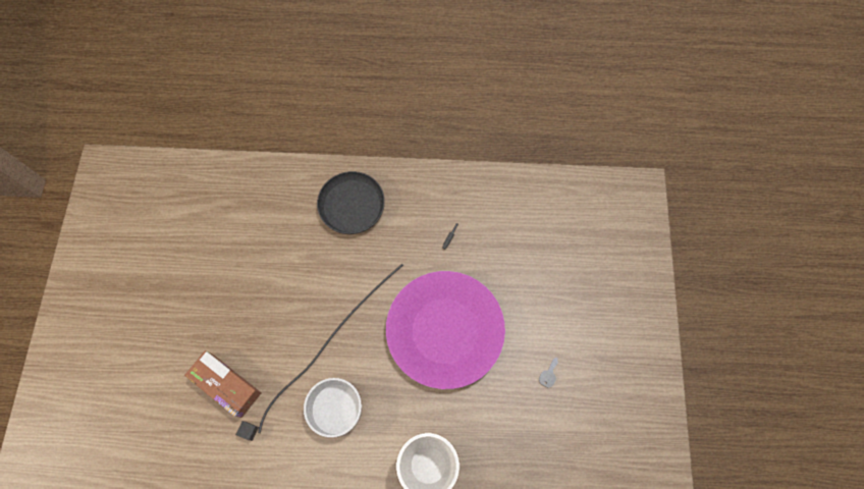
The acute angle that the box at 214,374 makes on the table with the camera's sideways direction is 36°.
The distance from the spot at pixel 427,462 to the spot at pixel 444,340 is 16.4 centimetres.
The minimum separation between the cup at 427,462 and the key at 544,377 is 16.1 centimetres.
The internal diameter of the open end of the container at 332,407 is 7.1 centimetres.
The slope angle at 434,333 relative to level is 0°.
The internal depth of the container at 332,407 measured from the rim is 3.6 centimetres.
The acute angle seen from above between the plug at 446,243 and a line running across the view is 62°.
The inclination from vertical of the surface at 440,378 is 58°.
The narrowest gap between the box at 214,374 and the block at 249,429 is 0.8 centimetres.
